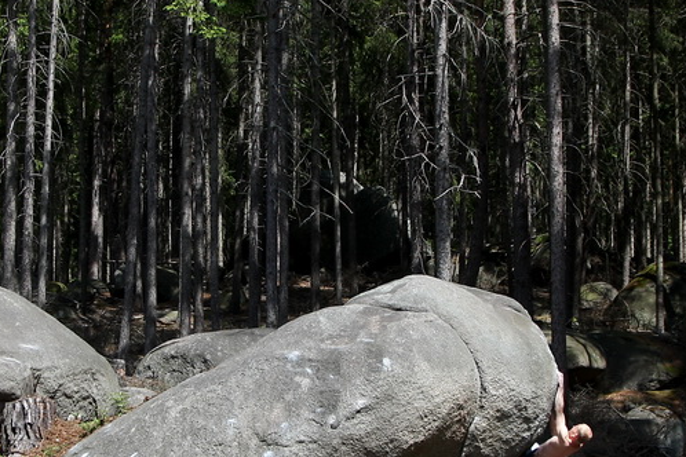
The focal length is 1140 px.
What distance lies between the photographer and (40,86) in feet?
77.5

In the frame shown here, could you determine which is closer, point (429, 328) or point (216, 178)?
point (429, 328)

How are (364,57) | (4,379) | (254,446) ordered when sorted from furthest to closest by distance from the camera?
(364,57) → (4,379) → (254,446)

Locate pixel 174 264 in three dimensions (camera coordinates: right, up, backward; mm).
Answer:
(-5184, -1125, -34742)

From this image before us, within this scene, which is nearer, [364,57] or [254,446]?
[254,446]

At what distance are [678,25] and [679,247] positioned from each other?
5.90 m

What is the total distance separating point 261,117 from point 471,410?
47.7ft

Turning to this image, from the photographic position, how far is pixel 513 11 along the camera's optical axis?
1856 centimetres

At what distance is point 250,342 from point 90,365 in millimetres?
2727

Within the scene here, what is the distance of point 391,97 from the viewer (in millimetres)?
18776

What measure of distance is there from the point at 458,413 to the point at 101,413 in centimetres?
418

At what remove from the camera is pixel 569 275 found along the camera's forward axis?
1016 inches

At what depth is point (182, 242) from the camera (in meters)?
22.9

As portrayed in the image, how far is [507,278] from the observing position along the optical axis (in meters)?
29.7

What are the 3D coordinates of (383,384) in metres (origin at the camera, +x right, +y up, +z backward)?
(0.33, -1.27, -9.26)

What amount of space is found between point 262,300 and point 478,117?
8.02m

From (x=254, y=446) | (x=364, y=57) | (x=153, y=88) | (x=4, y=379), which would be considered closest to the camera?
(x=254, y=446)

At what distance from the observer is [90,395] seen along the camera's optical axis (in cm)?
1189

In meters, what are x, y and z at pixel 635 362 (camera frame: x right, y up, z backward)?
(5.29, -2.46, -20.99)

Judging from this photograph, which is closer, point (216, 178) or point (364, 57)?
point (216, 178)

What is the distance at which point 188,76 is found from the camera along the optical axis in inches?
881

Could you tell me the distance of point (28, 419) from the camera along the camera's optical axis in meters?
10.5

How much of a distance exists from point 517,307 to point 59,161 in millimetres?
22138
